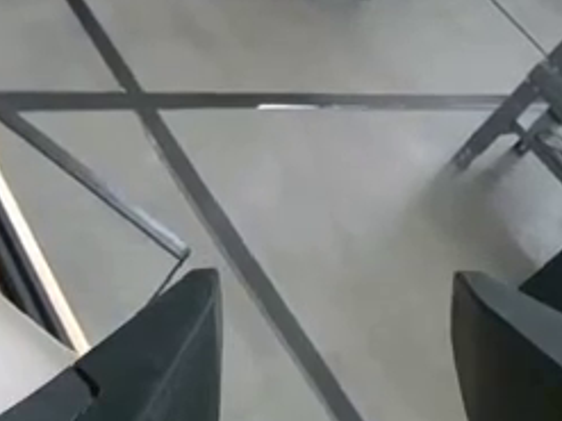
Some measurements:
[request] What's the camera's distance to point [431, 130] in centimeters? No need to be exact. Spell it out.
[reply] Three hundred nineteen centimetres.
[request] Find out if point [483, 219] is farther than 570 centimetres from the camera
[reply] No.
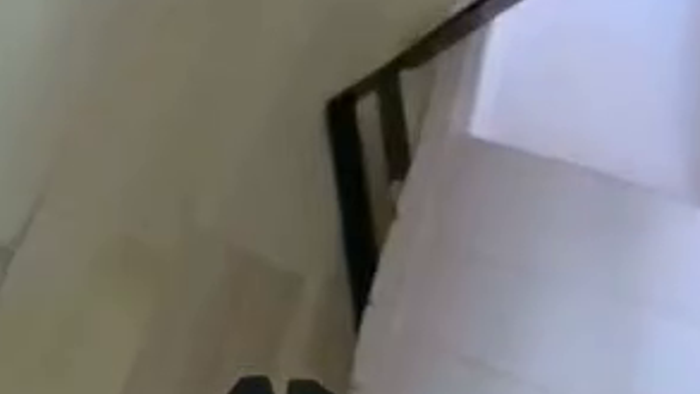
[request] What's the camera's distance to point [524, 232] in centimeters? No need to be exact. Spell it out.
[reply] Eighteen centimetres.
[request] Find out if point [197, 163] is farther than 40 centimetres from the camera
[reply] No.
